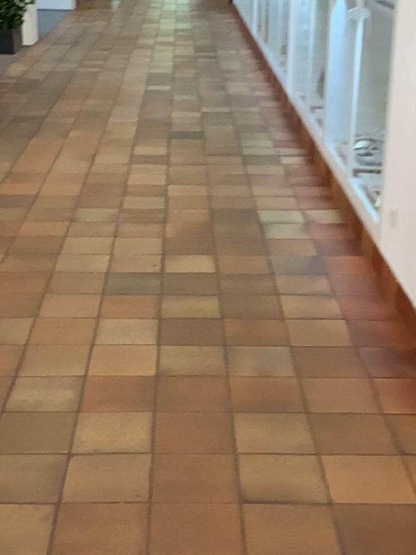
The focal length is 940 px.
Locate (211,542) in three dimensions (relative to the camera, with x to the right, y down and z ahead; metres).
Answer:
(0.01, 0.69, 2.50)

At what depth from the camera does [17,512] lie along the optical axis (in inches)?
102

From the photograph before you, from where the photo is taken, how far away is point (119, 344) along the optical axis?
3.55 meters

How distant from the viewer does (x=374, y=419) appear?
3089 millimetres

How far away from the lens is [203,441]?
2950 mm

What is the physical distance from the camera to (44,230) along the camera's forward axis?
15.6ft

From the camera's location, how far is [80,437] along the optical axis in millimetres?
2954

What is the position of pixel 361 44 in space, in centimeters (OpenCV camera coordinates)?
(80, -120, 479)

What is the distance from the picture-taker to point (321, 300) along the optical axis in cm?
400

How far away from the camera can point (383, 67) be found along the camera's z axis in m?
4.46

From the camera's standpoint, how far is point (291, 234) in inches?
189
